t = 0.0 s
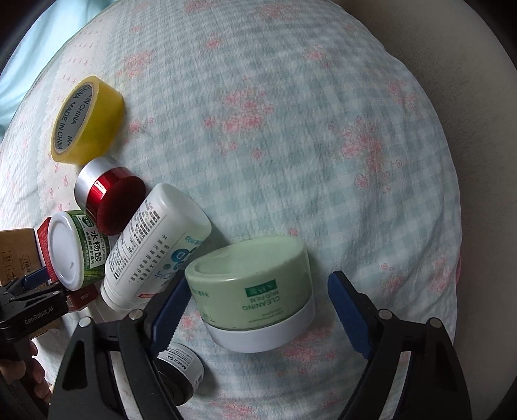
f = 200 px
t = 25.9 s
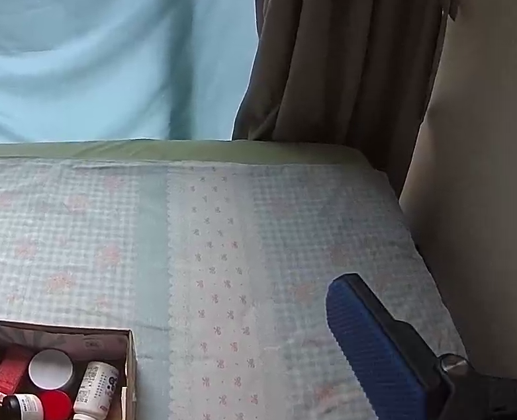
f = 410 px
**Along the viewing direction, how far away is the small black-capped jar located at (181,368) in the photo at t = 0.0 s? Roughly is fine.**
5 inches

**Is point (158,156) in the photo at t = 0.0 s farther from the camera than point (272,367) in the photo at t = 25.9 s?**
No

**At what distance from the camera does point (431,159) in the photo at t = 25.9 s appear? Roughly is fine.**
39 inches

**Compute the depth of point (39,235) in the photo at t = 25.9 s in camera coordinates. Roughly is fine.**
28 inches

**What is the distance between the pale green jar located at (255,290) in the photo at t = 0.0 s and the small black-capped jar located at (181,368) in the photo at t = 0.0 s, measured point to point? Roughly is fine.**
5 inches

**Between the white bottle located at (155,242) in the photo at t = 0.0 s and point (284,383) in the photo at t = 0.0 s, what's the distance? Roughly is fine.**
6 inches

